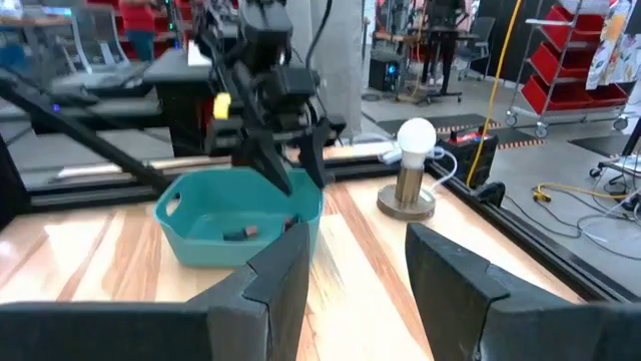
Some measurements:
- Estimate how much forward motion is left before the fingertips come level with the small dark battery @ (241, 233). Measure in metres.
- around 0.327 metres
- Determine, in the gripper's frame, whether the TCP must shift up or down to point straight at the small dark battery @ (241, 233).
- down
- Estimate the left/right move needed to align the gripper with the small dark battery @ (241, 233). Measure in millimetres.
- left 134 millimetres
